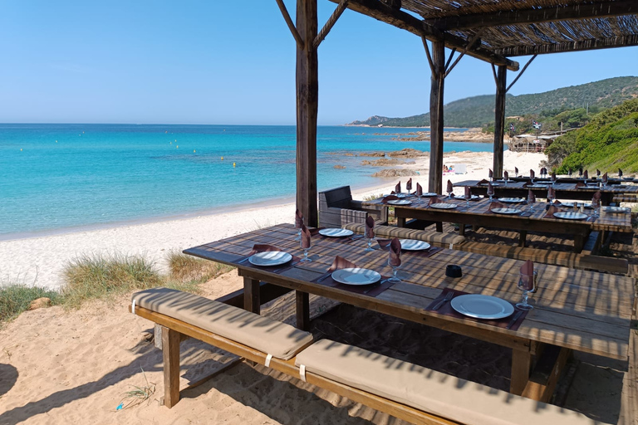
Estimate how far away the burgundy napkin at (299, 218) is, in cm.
297.1
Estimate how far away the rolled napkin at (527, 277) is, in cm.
169.0
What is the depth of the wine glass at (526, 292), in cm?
170.5
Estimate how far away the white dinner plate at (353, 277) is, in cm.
206.6
